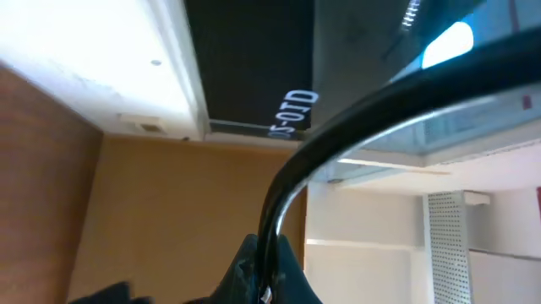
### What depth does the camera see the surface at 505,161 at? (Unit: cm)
105.6 centimetres

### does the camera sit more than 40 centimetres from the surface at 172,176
Yes

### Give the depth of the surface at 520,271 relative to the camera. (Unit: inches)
63.1 inches

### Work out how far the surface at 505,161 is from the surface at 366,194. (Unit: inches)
49.5 inches

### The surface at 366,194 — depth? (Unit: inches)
89.3 inches

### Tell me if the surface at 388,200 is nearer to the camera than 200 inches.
Yes

